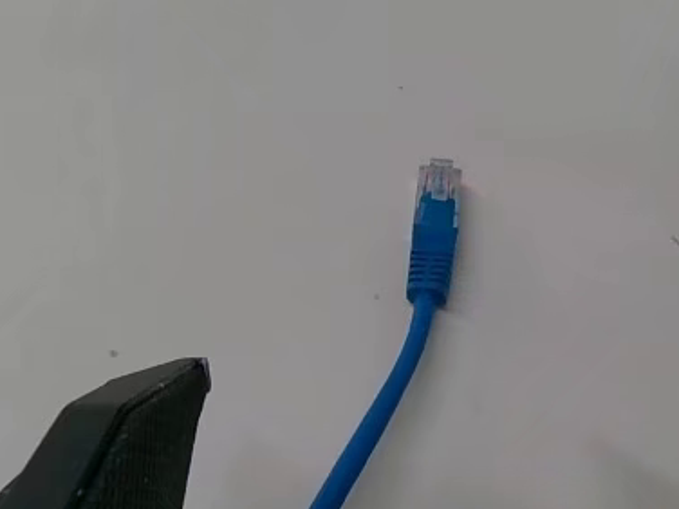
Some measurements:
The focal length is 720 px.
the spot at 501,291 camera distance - 17.2 cm.
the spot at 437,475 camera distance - 14.3 cm.
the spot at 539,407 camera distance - 15.2 cm.
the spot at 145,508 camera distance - 7.7 cm.
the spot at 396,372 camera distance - 15.0 cm.
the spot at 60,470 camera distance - 6.7 cm.
